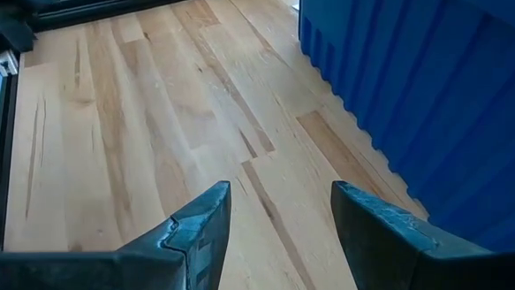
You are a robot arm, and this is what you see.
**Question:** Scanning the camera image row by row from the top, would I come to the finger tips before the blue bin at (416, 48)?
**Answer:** No.

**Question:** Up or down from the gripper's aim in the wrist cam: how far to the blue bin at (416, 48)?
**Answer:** 4.8 cm up relative to the gripper axis.

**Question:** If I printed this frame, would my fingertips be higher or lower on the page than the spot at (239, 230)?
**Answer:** The fingertips are higher in the frame.

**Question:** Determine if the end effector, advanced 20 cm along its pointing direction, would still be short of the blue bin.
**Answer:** no

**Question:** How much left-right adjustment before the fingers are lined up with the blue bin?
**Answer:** Something like 10.6 cm to the right.

